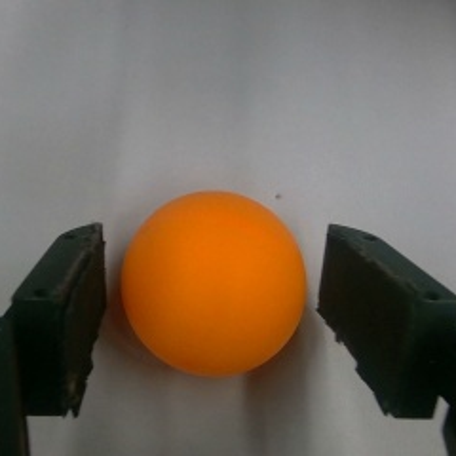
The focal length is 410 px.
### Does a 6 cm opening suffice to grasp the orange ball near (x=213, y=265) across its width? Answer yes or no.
yes

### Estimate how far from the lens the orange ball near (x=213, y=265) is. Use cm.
I'd estimate 8.0 cm.

